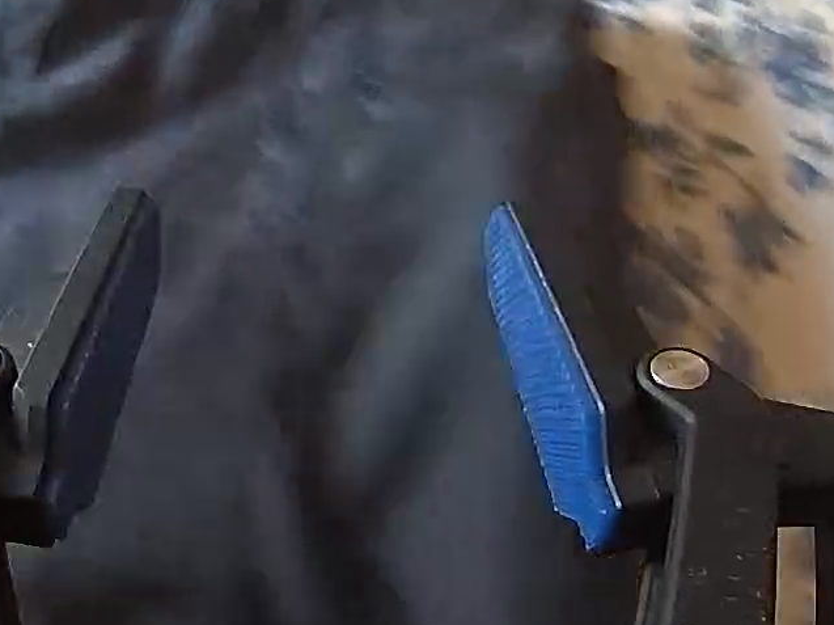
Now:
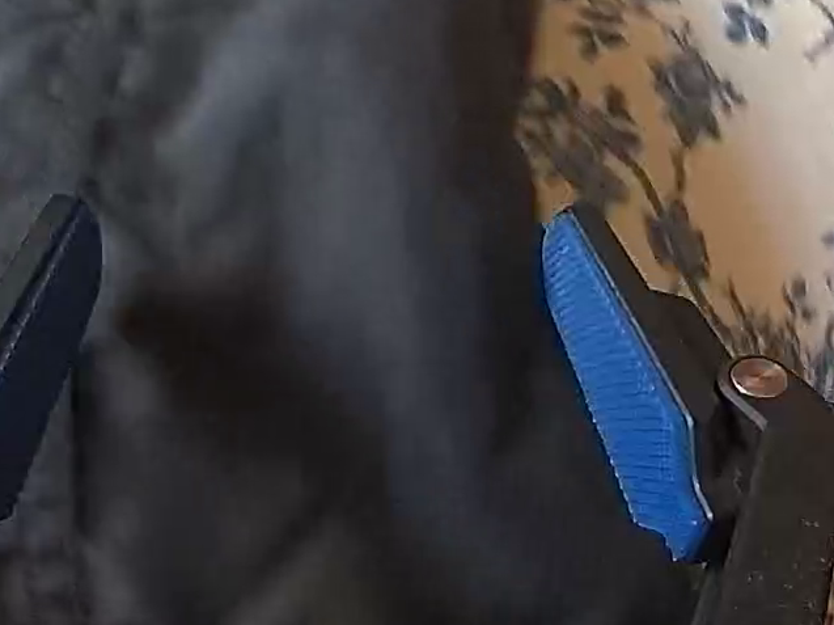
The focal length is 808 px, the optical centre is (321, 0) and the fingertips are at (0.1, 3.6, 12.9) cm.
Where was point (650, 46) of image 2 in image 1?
[723, 195]
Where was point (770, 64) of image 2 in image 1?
[828, 209]
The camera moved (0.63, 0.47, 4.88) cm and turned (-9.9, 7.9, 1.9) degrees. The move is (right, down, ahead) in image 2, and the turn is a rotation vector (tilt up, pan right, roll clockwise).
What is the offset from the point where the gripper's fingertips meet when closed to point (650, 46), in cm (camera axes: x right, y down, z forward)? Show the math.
In image 1: (723, 195)
Lens distortion: too large to triangulate
Estimated depth: about 24.0 cm
Right of the camera: about 10.4 cm
Down from the camera: about 1.4 cm
From the fingertips = (right, down, depth) - fingertips = (10.4, 1.4, 24.0) - (0.1, 3.6, 12.9) = (10.3, -2.2, 11.1) cm
Between the fingers? no
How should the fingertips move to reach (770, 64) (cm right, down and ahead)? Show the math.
In image 1: (828, 209)
Lens distortion: too large to triangulate
Estimated depth: about 23.0 cm
Right of the camera: about 14.4 cm
Down from the camera: about 2.1 cm
From the fingertips = (right, down, depth) - fingertips = (14.4, 2.1, 23.0) - (0.1, 3.6, 12.9) = (14.3, -1.5, 10.1) cm
Between the fingers? no
